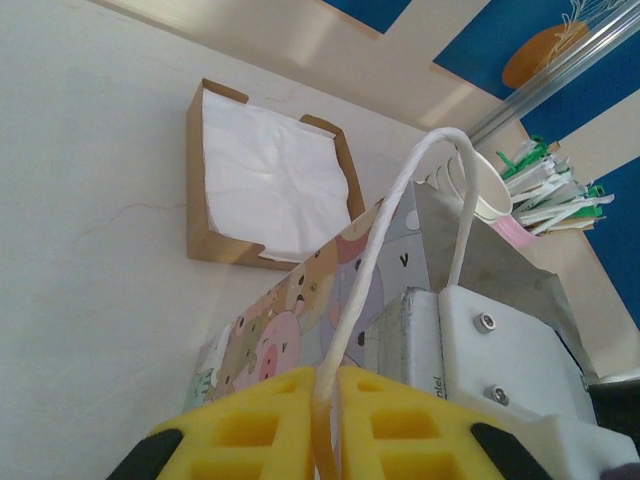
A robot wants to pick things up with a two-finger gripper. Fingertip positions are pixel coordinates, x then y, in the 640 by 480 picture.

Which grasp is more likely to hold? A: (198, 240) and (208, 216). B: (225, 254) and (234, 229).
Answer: B

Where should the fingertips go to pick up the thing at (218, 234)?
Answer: [[220, 253], [235, 232]]

